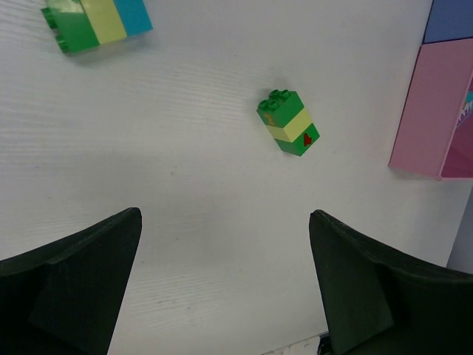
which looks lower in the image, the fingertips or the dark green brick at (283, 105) the fingertips
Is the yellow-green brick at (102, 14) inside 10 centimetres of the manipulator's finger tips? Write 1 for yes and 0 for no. 0
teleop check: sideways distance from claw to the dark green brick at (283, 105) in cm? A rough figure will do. 5 right
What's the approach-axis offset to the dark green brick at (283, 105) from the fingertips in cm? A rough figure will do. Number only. 14
